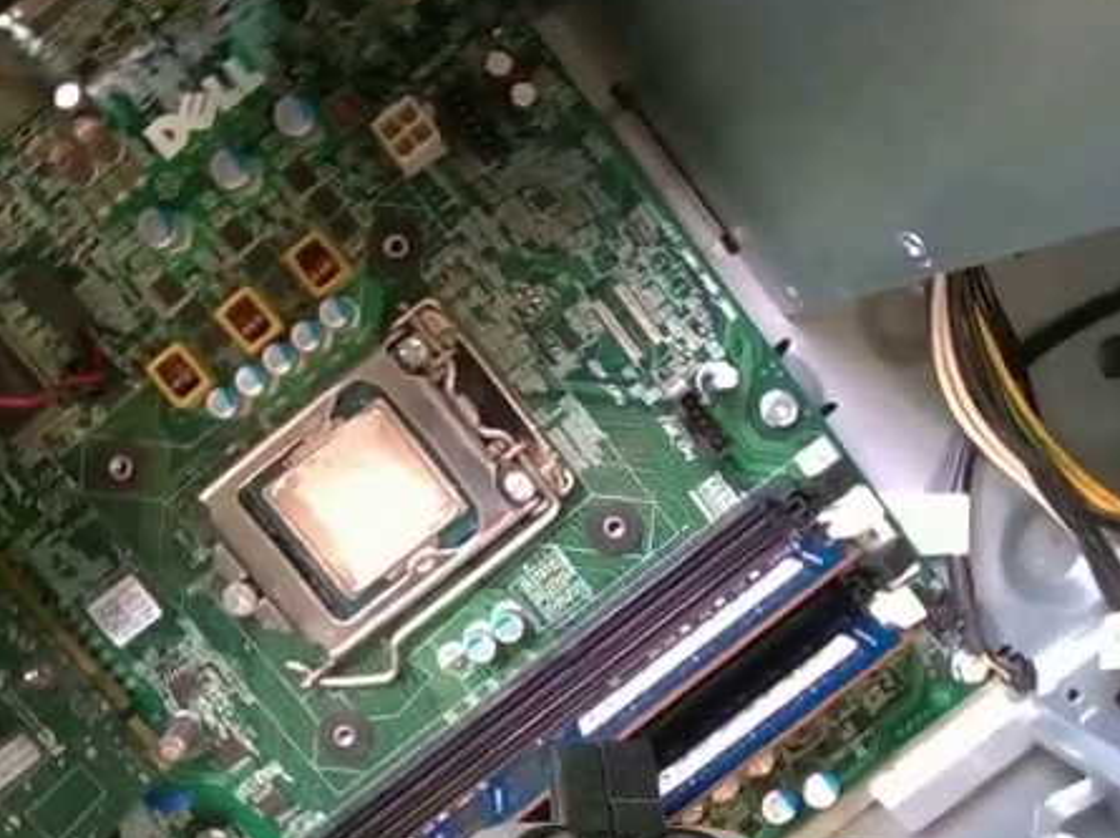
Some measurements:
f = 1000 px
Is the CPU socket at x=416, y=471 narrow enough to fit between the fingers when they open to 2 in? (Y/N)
N
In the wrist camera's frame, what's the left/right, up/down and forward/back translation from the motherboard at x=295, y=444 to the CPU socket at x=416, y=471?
right 1.0 in, down 0.2 in, forward 0.0 in
